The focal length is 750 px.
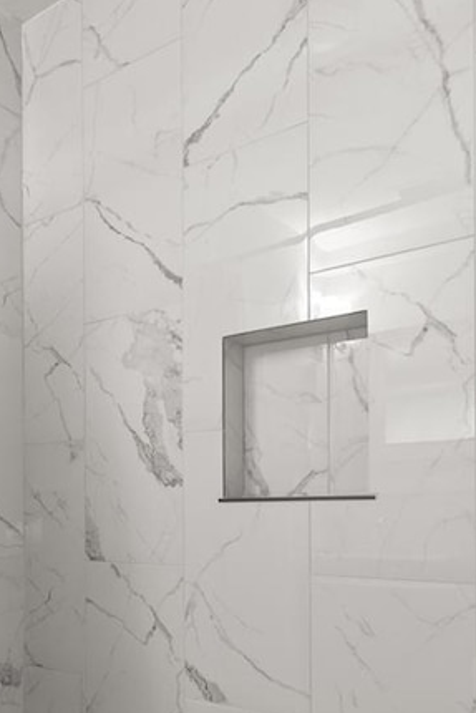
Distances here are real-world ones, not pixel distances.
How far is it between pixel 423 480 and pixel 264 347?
1.44ft

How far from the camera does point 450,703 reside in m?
1.16

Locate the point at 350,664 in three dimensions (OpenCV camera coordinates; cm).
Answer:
(20, 53, 125)

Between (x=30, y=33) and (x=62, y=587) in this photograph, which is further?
(x=30, y=33)

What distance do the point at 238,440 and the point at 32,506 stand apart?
1.89 feet

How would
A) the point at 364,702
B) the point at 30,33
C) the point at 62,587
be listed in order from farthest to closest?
the point at 30,33, the point at 62,587, the point at 364,702

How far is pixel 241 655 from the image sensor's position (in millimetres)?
1369

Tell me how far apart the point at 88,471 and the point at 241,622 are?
0.51m

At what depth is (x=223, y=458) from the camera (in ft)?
4.81

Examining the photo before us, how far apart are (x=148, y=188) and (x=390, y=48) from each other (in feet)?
1.75

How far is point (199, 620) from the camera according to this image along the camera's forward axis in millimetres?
1432

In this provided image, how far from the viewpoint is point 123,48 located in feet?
5.90

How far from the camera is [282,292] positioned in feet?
4.78

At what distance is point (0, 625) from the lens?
1627 millimetres

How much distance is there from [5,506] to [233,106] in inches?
38.9

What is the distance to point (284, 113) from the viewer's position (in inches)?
59.8

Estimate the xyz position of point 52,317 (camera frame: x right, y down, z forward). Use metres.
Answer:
(-0.45, -0.09, 1.79)

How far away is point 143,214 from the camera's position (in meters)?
1.68

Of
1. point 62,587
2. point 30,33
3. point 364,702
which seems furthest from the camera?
point 30,33

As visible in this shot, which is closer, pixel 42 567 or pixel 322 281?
pixel 322 281

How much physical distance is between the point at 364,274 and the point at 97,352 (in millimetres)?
628

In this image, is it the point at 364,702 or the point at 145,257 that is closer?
the point at 364,702

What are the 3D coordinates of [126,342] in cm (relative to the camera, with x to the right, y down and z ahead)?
(-25, -2, 165)
